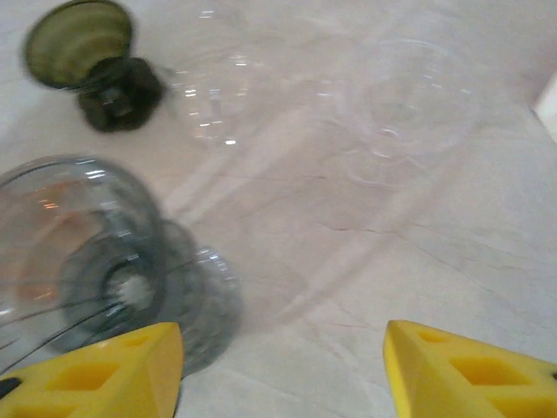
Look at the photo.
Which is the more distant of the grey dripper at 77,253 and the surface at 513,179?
The surface at 513,179 sits farther back.
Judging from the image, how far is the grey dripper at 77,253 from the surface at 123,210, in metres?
That's roughly 0.038 m.
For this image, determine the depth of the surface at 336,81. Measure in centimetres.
About 36.9 cm from the camera.
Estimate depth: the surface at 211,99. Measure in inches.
Looks like 14.7 in.
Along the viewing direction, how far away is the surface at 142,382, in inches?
Maybe 2.7 in.
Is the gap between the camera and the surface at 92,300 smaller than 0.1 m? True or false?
false
